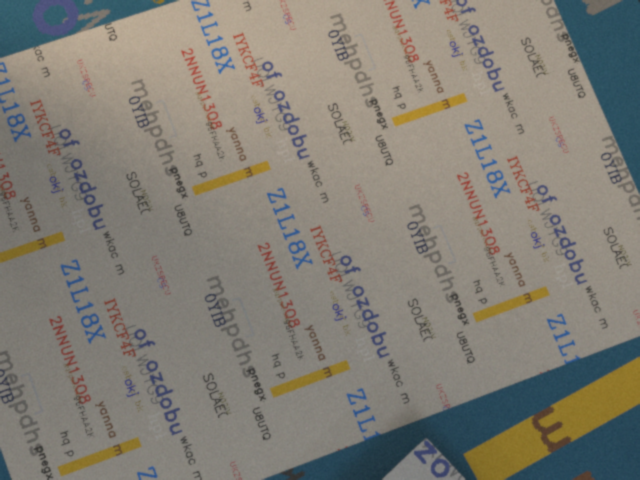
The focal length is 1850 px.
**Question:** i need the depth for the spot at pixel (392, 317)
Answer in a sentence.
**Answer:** The depth of the spot at pixel (392, 317) is 78.8 cm.

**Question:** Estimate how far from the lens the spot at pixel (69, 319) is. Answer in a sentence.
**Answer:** Measured from the camera, the spot at pixel (69, 319) is 77.2 cm away.

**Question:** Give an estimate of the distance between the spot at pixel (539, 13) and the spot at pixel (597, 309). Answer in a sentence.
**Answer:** In the real scene, the spot at pixel (539, 13) and the spot at pixel (597, 309) are separated by 13.8 cm, point to point.

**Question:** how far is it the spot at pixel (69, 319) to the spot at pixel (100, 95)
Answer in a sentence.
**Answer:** A straight line from the spot at pixel (69, 319) to the spot at pixel (100, 95) would be 10.0 cm long.

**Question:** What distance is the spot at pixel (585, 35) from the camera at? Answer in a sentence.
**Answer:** The image puts the spot at pixel (585, 35) at a depth of 83.1 cm.

